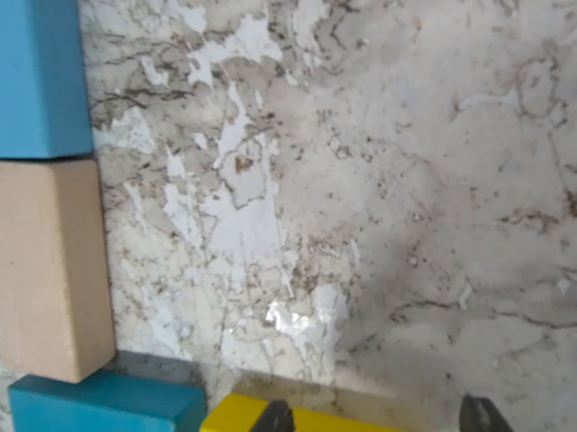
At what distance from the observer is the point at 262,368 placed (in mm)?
125

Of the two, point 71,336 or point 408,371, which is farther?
point 71,336

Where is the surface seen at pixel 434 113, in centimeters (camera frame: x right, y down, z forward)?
(3.4, -2.2, 9.0)

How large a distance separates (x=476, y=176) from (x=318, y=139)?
0.040 m

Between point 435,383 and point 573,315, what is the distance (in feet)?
0.125

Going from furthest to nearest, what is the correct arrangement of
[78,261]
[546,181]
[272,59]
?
[78,261] > [272,59] > [546,181]

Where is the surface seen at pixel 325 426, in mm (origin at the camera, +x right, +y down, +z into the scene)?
(11, 52, 113)

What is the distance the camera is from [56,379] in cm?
14.5

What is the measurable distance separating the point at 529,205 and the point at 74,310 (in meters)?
0.125

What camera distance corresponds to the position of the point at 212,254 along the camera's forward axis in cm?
12.3

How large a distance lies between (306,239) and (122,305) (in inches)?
2.59

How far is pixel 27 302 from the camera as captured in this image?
0.134 metres

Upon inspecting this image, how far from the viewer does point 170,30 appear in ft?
0.373

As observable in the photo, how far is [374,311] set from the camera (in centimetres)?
10.7

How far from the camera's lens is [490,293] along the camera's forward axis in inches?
3.67

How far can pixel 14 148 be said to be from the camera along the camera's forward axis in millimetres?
124

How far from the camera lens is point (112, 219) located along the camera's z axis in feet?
0.444

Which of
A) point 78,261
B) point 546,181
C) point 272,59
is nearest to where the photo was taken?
point 546,181

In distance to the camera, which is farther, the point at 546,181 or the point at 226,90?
the point at 226,90

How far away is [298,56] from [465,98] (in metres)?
0.042

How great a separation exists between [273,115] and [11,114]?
2.72 inches

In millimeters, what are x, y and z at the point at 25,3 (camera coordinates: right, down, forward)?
(-63, -49, 113)
